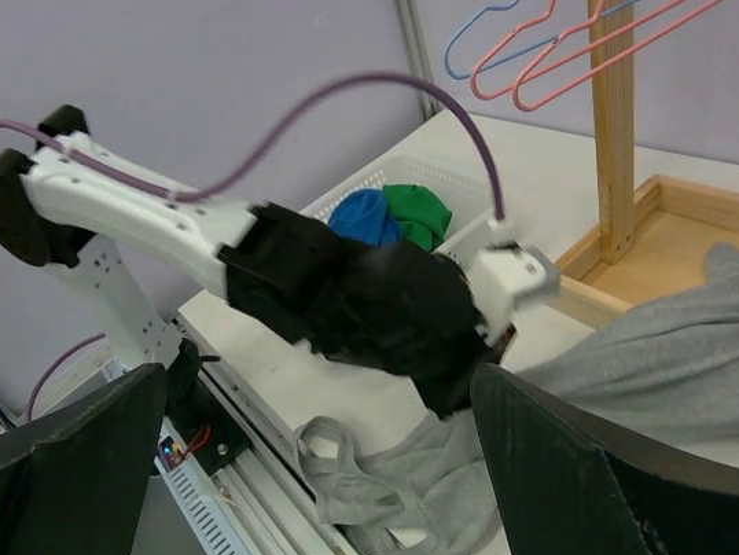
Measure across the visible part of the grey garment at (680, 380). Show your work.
True size ≈ 14.2 cm
Edge pixels: (633, 308), (717, 437)
Size in pixels = √((717 − 633)² + (437 − 308)²) = 154 px
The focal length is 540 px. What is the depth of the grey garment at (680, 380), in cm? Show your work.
Distance = focal length × true size / size in pixels = 540 × 14.2 / 154 = 49.8 cm
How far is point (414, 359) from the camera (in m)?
0.385
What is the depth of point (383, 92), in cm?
110.0
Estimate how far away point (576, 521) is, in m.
0.089
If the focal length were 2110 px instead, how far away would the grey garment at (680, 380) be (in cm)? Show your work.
Distance = focal length × true size / size in pixels = 2110 × 14.2 / 154 = 194.6 cm
